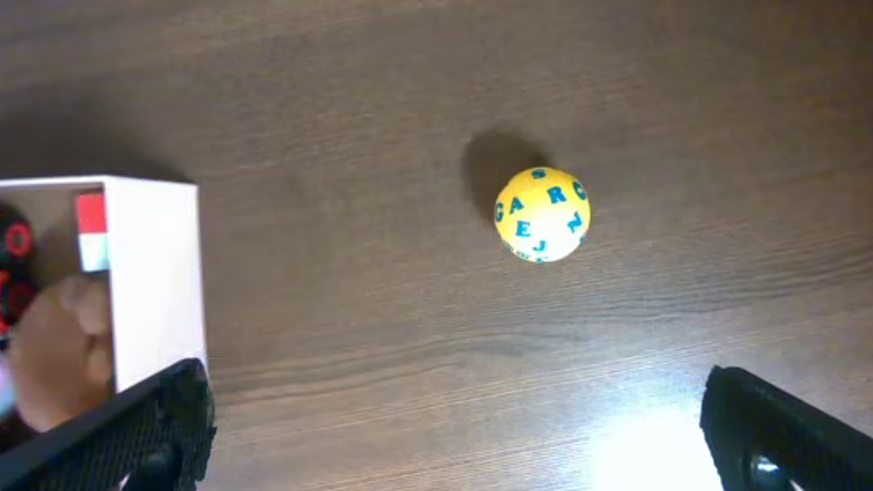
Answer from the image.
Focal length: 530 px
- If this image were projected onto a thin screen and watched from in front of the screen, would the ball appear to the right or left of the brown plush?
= right
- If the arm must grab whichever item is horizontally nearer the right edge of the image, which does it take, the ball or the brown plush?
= the ball
